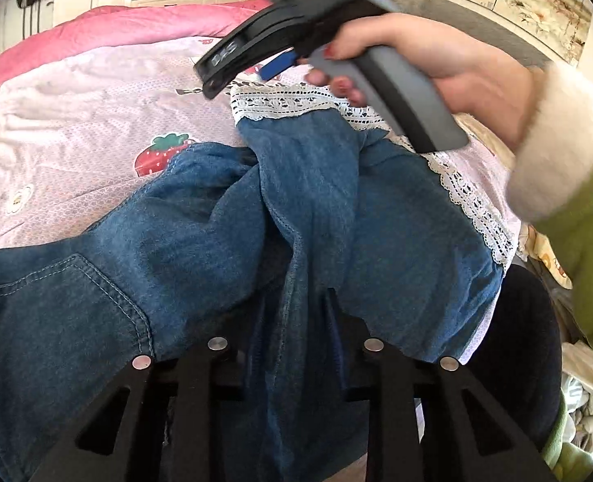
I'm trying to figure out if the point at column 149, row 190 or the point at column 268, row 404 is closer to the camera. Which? the point at column 268, row 404
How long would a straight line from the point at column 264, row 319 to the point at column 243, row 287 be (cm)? 1.6 cm
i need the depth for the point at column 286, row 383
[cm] 9.3 cm
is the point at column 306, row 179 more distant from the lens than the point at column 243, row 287 yep
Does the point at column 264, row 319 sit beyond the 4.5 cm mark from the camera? yep
